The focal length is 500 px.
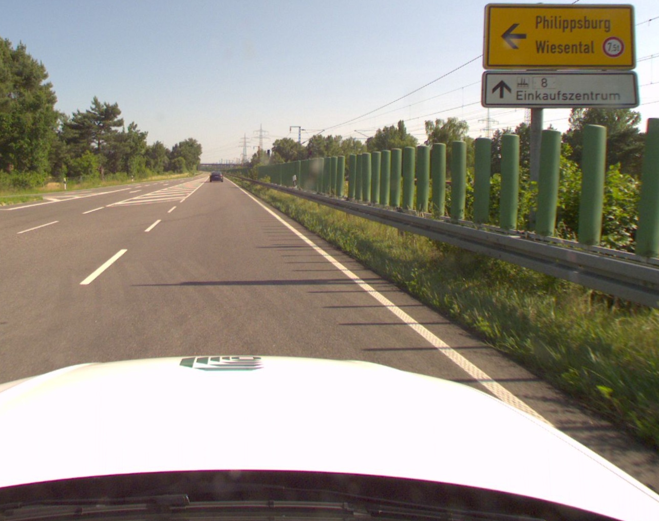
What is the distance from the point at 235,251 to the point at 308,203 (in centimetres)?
990

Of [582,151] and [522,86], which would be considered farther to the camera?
[522,86]

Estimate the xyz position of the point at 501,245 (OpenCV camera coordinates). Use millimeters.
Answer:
(1943, -221, 6626)

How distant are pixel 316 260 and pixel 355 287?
1848 mm

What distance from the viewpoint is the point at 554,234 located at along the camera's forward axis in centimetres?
632

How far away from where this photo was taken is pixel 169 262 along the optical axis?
8174 mm

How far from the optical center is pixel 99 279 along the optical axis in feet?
22.1

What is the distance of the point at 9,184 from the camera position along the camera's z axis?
34860 millimetres

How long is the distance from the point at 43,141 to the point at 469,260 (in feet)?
131

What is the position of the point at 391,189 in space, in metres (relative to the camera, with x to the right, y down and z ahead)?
(1.19, -1.49, 10.88)

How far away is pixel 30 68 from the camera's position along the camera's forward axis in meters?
44.1

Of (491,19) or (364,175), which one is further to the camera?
(364,175)

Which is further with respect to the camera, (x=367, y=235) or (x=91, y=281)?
(x=367, y=235)

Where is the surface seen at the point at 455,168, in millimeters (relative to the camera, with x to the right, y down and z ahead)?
(1937, -1488, 8564)

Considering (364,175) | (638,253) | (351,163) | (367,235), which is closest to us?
(638,253)

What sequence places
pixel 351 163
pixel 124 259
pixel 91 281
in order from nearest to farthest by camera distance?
pixel 91 281, pixel 124 259, pixel 351 163

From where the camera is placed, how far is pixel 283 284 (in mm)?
6826

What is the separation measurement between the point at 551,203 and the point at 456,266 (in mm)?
1843

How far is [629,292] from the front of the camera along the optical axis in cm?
477

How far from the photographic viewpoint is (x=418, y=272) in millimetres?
7397

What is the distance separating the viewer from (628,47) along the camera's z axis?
7.56 metres

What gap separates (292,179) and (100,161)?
45.0 meters

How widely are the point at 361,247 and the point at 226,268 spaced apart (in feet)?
9.05
